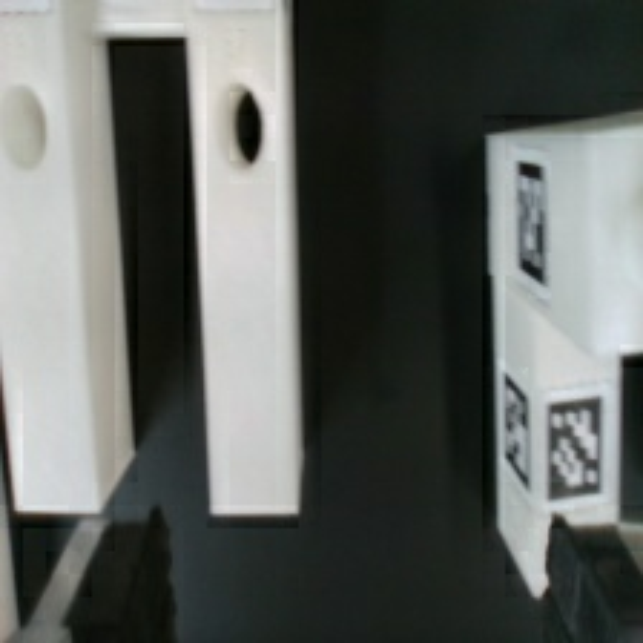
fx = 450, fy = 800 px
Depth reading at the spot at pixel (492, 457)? 0.189 meters
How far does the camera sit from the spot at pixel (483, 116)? 0.174 meters
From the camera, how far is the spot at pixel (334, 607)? 0.197 meters
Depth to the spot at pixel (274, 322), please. 0.153 meters
